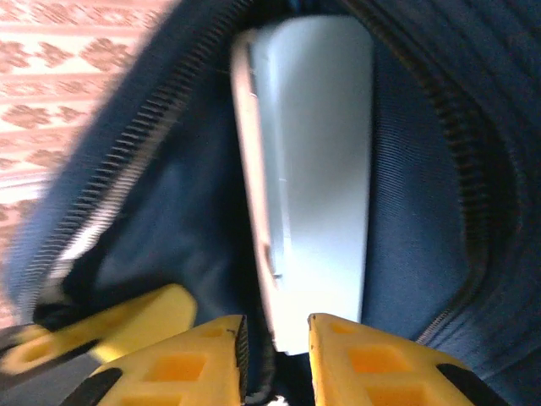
Input: depth from camera for the point at [101, 33]
Options: 25.4 centimetres | 46.8 centimetres
Output: 46.8 centimetres
Input: Let me know the depth of the point at [130, 24].
Options: 77.2 centimetres | 47.0 centimetres | 28.6 centimetres
Output: 47.0 centimetres
Input: Range to the point at [47, 47]?
Options: 46.2 centimetres | 101.4 centimetres | 68.4 centimetres
Output: 46.2 centimetres
Input: Distance of the point at [427, 367] from the lens?
Options: 6.1 centimetres | 2.1 centimetres | 3.6 centimetres | 10.5 centimetres
Output: 6.1 centimetres
